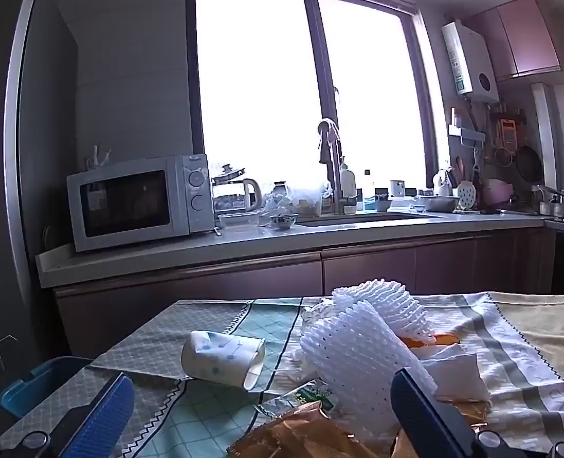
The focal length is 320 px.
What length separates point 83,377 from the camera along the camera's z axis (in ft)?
0.986

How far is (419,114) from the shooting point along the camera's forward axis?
1.797 metres

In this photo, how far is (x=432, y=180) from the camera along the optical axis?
5.997 feet

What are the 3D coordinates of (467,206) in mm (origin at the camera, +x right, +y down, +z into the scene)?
(1063, -174, 1598)

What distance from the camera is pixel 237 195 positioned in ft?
4.158

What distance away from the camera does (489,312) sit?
411 mm

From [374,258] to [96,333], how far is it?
79.8 cm

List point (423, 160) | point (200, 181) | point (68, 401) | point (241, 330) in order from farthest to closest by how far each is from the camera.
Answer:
point (423, 160), point (200, 181), point (241, 330), point (68, 401)

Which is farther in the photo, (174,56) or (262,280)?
(174,56)

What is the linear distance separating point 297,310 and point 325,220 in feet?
2.774

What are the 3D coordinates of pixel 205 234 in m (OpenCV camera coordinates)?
(-0.236, 0.013, 0.967)

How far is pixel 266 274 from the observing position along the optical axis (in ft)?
2.634

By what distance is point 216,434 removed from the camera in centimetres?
22.2

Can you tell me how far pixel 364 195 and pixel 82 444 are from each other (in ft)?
5.013

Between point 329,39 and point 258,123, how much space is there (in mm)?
709

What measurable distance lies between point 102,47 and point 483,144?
7.180ft

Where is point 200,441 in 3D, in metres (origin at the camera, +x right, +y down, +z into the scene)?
(-0.066, 0.172, 0.210)

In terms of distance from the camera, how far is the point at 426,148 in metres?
1.819

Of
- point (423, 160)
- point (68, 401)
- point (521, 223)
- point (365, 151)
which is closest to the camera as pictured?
point (68, 401)

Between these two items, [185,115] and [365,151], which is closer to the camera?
[185,115]

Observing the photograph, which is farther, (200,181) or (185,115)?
(185,115)

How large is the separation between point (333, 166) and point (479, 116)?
1.264m

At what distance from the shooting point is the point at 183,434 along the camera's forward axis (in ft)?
0.709
